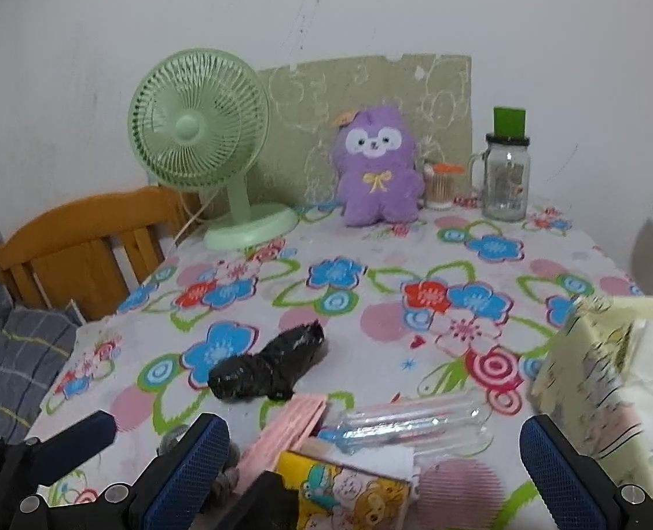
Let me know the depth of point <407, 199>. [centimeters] It's roughly 55.1 centimeters from the lens.
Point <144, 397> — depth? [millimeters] Maybe 296 millimeters.
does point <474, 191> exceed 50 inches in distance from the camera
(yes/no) no
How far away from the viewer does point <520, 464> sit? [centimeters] I'd estimate 18.0 centimeters.
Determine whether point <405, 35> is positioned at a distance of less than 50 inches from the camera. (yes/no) yes
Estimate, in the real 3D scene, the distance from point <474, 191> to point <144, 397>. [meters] I'd say 0.635 meters.
